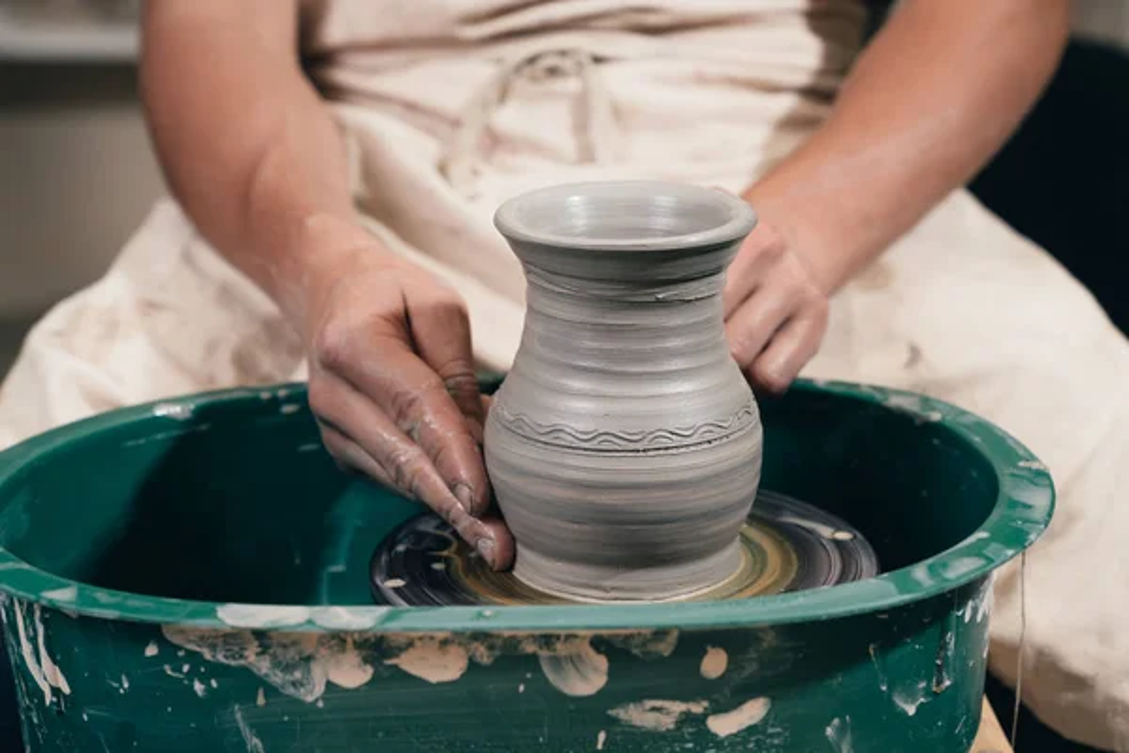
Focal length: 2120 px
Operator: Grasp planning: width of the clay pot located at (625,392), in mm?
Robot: About 120 mm
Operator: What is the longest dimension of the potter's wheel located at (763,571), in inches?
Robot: About 10.3 in
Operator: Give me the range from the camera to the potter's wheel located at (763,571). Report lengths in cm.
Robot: About 109.3 cm
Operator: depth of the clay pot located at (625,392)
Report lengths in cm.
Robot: About 100.3 cm
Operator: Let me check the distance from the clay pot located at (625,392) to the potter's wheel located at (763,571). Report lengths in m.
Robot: About 0.149 m
